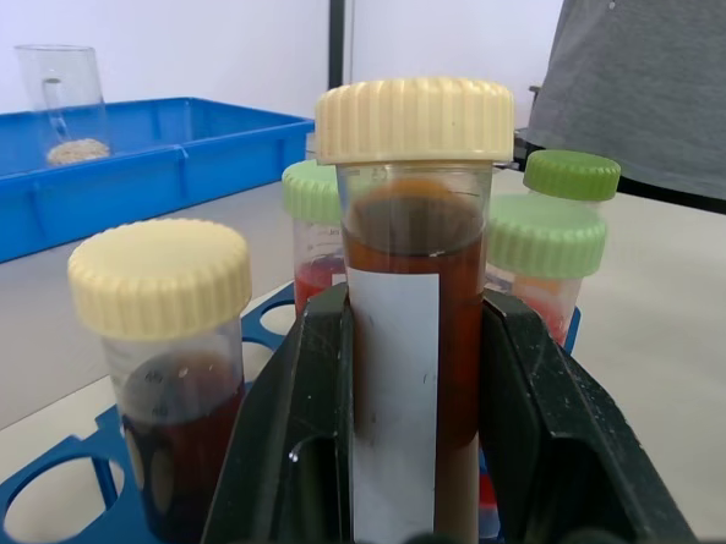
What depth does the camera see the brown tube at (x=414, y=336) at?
7.6 cm
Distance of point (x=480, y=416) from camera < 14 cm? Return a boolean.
True
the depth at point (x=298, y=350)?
7.2 cm
